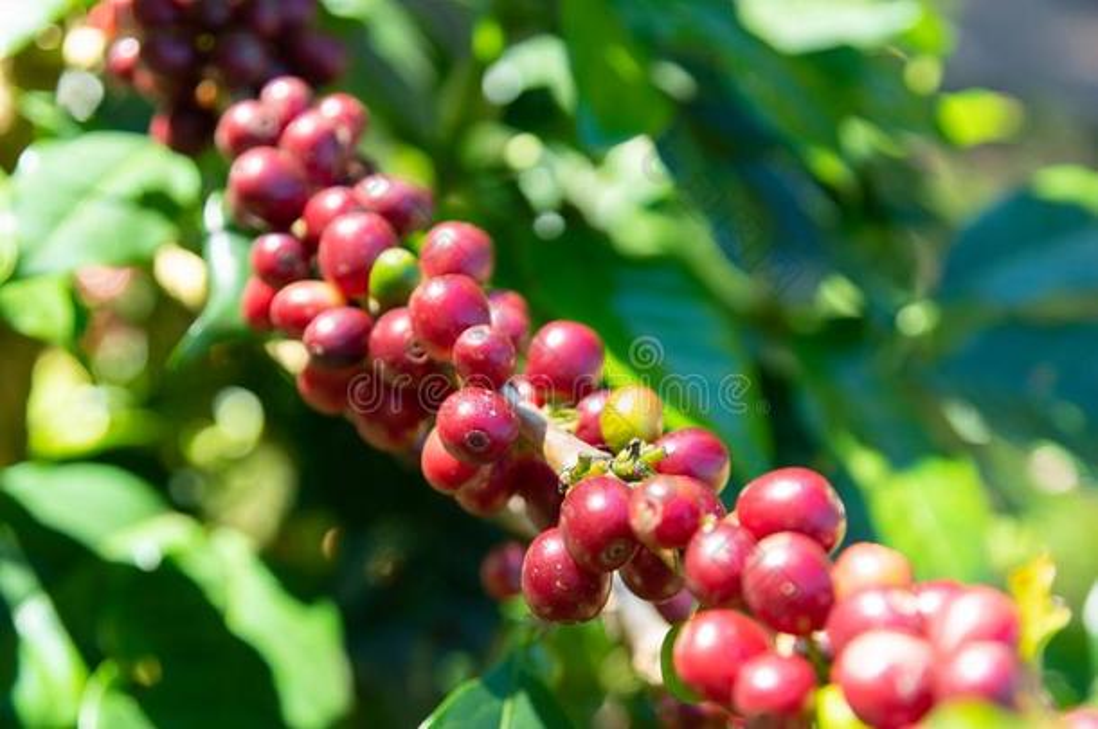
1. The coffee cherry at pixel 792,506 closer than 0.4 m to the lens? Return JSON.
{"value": true}
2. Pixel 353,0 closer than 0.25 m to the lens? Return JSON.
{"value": false}
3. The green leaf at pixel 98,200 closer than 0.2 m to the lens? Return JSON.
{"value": false}
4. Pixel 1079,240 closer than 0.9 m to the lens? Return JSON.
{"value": true}
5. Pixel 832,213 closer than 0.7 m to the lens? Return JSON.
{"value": true}
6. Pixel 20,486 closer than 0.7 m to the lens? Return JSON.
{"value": true}
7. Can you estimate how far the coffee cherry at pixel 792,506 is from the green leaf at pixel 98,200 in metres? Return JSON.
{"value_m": 0.174}
